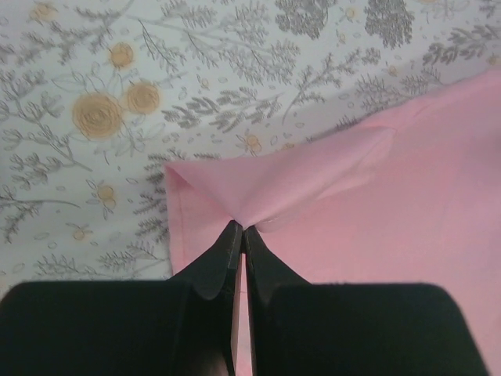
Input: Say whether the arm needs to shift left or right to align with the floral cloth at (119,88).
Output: Left.
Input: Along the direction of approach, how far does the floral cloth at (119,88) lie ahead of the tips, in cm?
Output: Around 15.3 cm.
